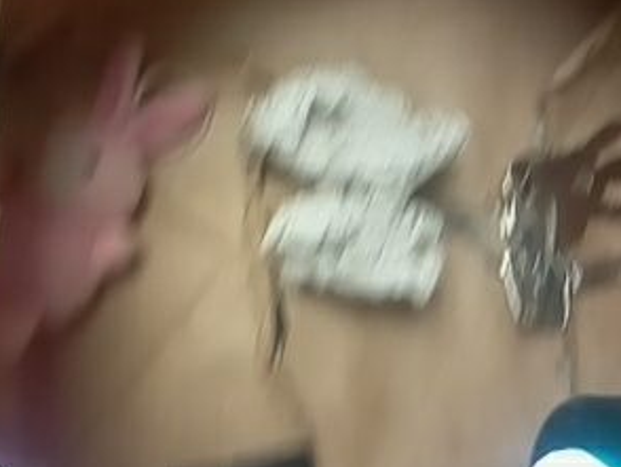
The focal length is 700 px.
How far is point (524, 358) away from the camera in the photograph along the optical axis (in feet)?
0.775

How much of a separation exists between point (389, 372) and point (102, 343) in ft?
0.312

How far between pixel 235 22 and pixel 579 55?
0.116 meters

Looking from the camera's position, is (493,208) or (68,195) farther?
(493,208)

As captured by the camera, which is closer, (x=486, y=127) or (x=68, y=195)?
(x=68, y=195)

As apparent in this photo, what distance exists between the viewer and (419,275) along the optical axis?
0.204 meters

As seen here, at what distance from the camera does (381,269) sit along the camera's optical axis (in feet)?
0.661

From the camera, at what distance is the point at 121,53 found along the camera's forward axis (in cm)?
22.2

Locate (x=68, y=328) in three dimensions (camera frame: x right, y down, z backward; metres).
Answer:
(-0.079, 0.032, -0.225)

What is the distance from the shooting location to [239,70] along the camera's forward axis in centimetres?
24.1

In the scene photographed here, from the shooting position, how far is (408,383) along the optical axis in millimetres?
233

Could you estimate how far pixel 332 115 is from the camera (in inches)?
8.56

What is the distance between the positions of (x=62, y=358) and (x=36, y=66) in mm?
98

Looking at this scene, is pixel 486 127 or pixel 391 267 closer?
pixel 391 267

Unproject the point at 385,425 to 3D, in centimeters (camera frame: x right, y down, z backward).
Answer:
(2.5, 6.3, -23.0)

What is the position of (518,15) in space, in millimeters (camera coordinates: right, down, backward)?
(74, -77, -250)

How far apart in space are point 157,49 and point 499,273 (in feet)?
0.456

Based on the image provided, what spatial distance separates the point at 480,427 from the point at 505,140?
9.7 centimetres

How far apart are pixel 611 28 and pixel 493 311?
10.7 cm

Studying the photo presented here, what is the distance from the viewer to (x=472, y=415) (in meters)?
0.233

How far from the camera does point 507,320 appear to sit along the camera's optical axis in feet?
0.780
